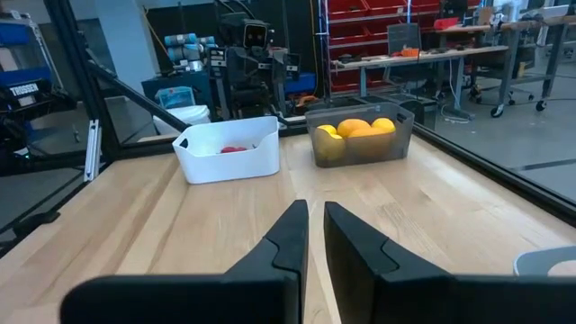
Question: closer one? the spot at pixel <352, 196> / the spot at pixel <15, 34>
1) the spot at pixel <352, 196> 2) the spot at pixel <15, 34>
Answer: 1

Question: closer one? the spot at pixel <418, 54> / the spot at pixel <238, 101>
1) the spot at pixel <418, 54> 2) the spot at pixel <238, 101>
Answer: 2

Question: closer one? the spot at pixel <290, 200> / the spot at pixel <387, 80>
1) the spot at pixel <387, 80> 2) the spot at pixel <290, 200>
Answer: 2

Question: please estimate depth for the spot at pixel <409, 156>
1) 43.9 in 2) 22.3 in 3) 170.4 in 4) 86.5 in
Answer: 2

